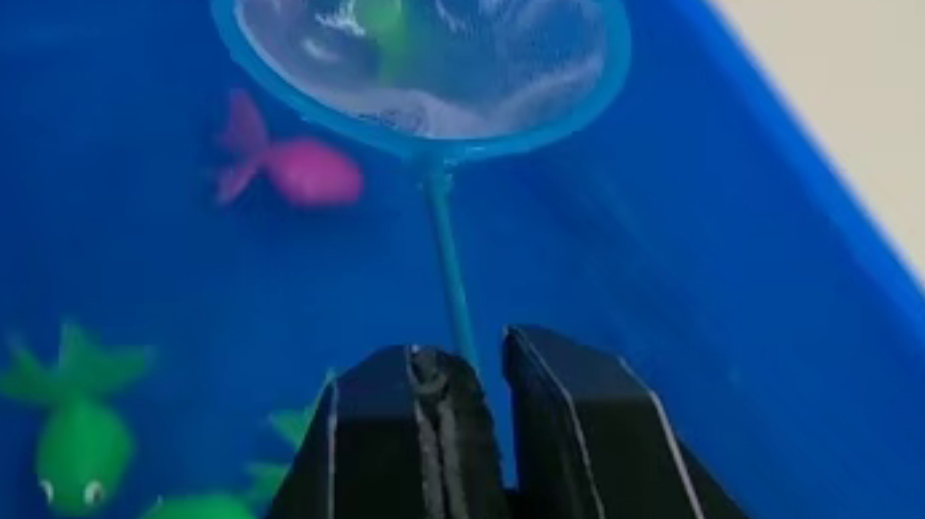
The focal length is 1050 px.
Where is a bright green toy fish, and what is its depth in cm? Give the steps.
Pixel: (84, 456)
Opposite edges: (37, 481), (86, 336)
Size in pixels = √((86 - 37)² + (481 - 336)²) = 153 px
Real size ≈ 3.2 cm
Depth = focal length × real size / size in pixels = 1050 × 3.2 / 153 = 22.0 cm
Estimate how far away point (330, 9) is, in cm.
19.8
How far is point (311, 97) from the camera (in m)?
0.188
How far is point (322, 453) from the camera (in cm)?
7.1
